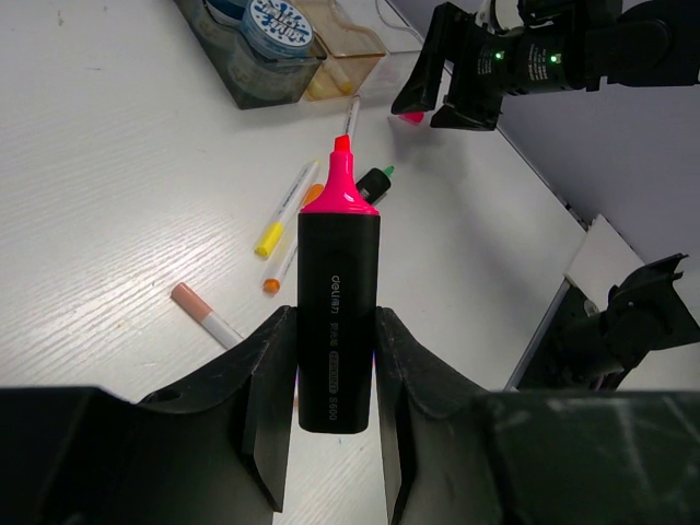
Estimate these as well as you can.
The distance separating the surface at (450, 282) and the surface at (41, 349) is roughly 0.35 m.
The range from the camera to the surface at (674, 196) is 0.60 m.
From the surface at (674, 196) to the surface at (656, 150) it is 0.07 m.
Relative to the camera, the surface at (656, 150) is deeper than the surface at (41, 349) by 0.33 m.
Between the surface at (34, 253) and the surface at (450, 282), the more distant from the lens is the surface at (450, 282).
